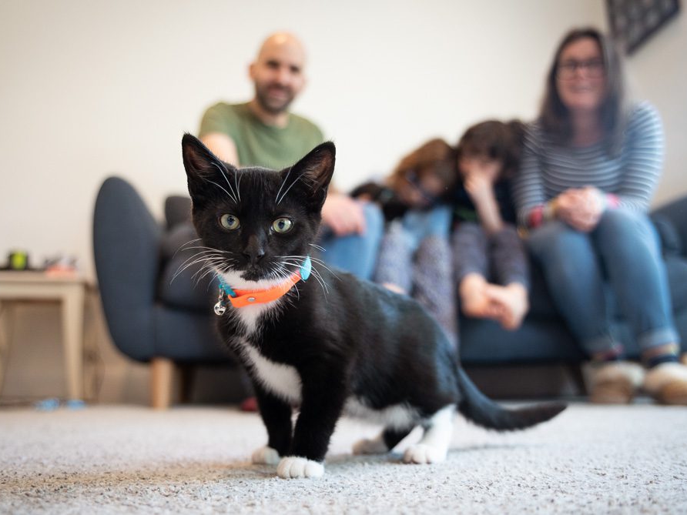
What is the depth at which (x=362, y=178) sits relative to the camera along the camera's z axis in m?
2.80

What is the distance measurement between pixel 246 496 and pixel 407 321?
39 cm

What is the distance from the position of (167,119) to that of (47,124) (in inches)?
21.1

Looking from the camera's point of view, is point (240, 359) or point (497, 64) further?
point (497, 64)

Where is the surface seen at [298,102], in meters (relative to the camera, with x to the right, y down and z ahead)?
(-0.24, -0.82, 2.74)

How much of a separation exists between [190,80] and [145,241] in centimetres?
118

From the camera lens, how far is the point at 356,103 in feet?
9.23

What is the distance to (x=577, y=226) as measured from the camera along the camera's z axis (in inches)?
66.0

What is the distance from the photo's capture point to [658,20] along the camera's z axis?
2.58 m

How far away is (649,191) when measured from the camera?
184 cm

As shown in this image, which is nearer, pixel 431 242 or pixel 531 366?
pixel 431 242

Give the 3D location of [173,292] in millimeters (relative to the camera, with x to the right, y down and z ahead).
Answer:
(-554, 115, 1681)

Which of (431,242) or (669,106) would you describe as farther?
(669,106)

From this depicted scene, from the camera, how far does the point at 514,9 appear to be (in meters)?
3.01

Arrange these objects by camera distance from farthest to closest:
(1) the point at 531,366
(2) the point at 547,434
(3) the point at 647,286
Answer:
1. (1) the point at 531,366
2. (3) the point at 647,286
3. (2) the point at 547,434

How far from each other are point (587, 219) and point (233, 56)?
1.89 meters

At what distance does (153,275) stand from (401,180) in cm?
95

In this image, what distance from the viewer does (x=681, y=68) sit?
8.14 ft

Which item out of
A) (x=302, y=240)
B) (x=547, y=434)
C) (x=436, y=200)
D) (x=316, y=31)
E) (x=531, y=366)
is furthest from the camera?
(x=316, y=31)

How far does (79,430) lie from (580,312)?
143 centimetres

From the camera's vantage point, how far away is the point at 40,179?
7.89 ft

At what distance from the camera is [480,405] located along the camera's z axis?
2.92 ft

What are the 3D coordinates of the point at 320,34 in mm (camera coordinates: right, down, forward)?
(-127, -1207, 2786)
